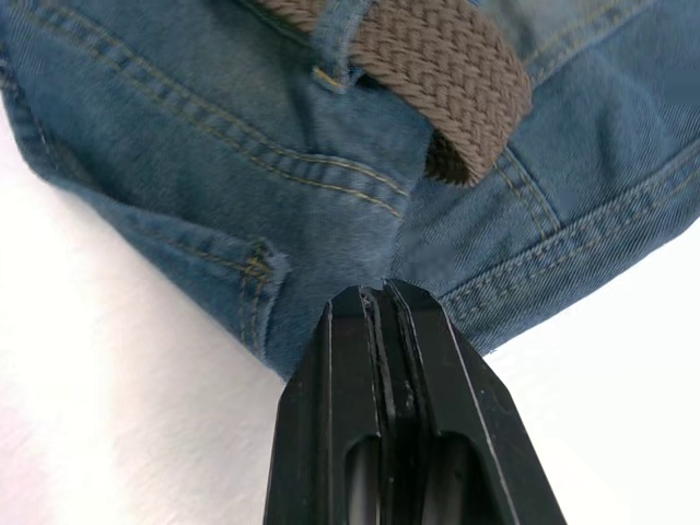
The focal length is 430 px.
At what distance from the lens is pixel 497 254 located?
0.135 metres

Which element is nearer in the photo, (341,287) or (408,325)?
(408,325)

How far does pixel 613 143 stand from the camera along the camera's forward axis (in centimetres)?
14.1

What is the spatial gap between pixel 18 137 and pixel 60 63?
0.029 m

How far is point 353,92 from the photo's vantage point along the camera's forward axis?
12.1cm

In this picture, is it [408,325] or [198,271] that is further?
[198,271]

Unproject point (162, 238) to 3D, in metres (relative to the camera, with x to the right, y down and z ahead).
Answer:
(-0.056, -0.006, 0.129)

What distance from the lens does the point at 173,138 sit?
0.139m

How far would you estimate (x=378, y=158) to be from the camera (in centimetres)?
11.7

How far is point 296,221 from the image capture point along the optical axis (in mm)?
118

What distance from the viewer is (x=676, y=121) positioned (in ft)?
0.480

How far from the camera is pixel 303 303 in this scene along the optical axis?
112 millimetres

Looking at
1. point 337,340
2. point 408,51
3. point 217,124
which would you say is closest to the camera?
point 337,340

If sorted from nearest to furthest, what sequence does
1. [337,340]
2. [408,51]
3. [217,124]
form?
[337,340], [408,51], [217,124]

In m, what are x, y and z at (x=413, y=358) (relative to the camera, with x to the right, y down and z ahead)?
(0.010, 0.015, 0.065)

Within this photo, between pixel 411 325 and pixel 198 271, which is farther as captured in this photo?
pixel 198 271

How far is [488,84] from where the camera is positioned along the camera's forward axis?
0.366 feet

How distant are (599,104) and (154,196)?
0.153 m

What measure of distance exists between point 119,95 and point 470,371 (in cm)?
14.4

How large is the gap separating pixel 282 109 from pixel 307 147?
0.056ft

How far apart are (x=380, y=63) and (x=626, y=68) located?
4.09 inches

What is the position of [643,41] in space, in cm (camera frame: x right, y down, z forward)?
(10.7, -7.9, 15.4)
